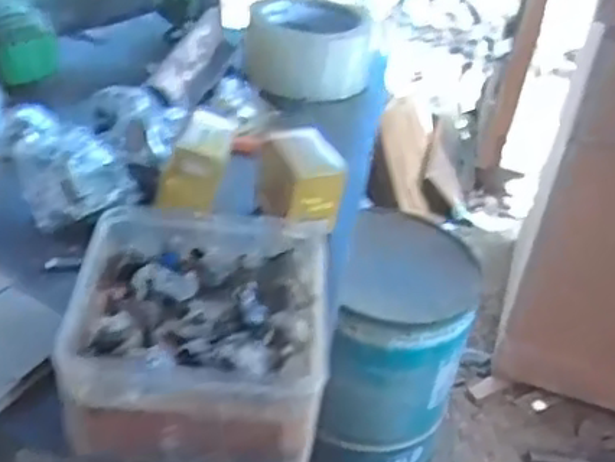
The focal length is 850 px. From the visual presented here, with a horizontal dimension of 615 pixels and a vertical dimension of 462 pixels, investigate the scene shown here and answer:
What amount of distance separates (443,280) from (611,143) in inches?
18.50

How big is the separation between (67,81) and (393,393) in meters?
0.803

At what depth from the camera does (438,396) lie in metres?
1.346

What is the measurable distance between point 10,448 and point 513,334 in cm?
150.6

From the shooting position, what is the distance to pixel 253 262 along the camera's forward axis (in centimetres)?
39.9

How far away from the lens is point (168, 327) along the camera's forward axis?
36.8cm

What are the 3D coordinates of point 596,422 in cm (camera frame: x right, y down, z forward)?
(57.6, 38.1, 170.8)

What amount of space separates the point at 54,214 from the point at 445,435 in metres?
1.154

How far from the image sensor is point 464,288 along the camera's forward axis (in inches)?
51.26

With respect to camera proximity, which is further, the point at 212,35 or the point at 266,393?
the point at 212,35

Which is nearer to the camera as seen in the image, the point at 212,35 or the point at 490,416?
the point at 212,35

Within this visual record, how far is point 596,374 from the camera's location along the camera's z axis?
5.643 ft

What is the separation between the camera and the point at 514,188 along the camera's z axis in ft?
8.281

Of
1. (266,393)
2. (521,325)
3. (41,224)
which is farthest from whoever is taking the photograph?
(521,325)

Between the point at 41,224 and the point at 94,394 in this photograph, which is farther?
the point at 41,224

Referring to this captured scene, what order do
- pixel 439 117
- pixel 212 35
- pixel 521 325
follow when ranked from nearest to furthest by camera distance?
pixel 212 35 → pixel 521 325 → pixel 439 117

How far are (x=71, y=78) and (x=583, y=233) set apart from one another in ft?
4.027

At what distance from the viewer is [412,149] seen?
2121mm

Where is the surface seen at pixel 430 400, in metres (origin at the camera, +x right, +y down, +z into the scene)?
(0.194, 0.267, 1.340)

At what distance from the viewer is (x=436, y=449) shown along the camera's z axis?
1.465 metres

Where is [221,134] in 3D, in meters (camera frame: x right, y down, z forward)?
(-0.051, -0.056, 0.496)

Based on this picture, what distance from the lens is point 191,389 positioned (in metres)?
0.327

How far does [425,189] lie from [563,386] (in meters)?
0.625
